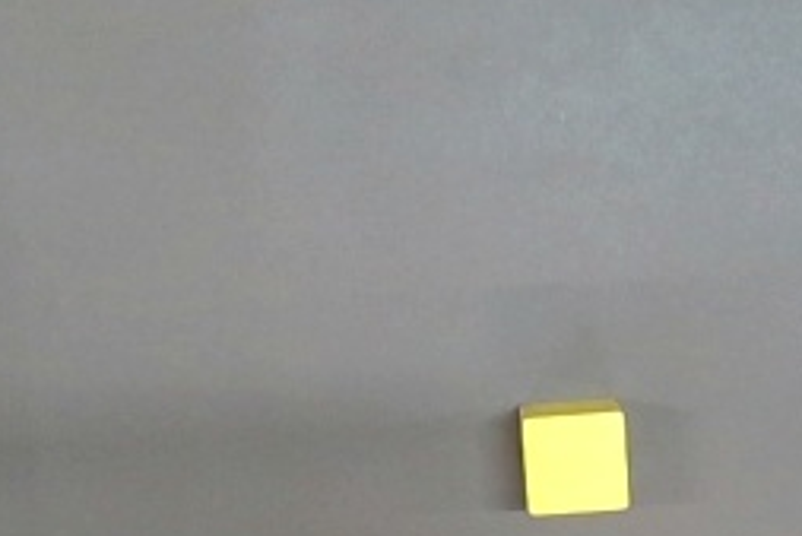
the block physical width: 5.2 centimetres
